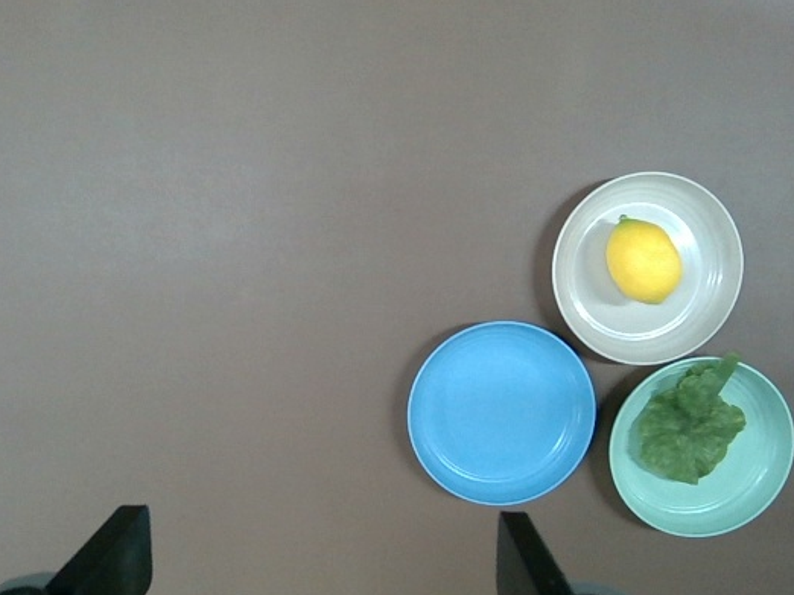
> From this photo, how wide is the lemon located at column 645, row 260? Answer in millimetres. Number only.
72
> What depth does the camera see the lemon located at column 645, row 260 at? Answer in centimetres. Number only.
56.7
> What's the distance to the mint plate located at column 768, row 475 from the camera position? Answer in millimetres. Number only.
640
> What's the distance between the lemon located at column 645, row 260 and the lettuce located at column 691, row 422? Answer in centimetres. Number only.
19.3
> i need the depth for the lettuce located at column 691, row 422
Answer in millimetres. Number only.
626
